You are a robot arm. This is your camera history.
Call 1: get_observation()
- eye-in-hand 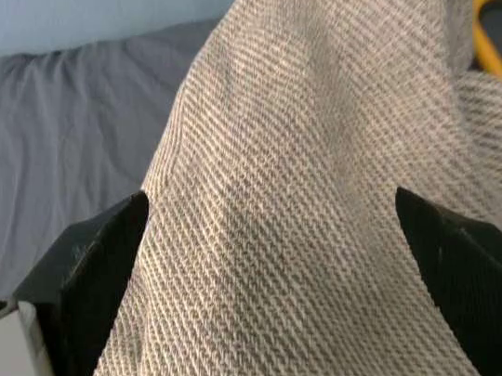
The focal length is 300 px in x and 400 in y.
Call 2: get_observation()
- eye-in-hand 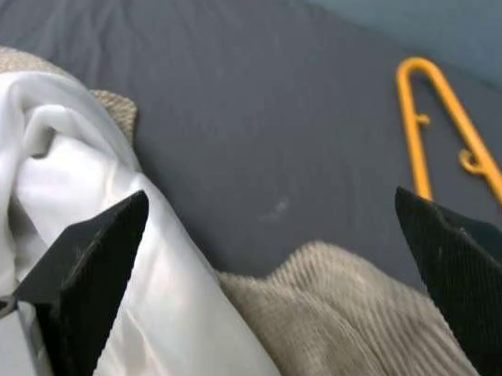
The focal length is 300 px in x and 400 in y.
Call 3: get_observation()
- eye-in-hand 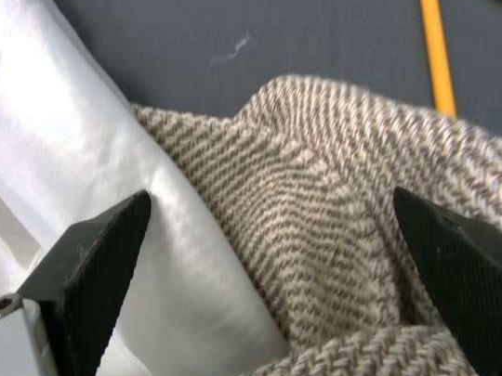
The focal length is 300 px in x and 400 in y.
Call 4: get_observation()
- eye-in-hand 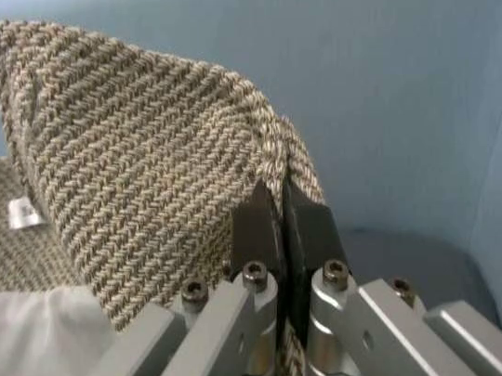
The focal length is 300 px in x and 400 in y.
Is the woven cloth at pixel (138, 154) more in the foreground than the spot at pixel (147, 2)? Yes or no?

yes

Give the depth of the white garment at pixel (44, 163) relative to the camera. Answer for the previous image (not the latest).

Around 12.6 cm.

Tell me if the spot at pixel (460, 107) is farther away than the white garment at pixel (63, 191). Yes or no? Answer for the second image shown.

yes

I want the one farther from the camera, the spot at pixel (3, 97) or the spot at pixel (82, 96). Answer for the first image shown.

The spot at pixel (3, 97) is more distant.

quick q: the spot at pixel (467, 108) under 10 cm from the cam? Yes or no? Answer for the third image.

no

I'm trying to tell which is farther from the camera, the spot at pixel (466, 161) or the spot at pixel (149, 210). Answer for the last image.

The more distant is the spot at pixel (466, 161).

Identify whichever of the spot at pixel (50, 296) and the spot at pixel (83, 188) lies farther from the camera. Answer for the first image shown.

I'd go with the spot at pixel (83, 188).

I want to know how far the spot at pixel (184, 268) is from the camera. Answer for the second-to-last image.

12.5 cm or so.

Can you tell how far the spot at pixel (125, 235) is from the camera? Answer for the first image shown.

Maybe 10.4 cm.

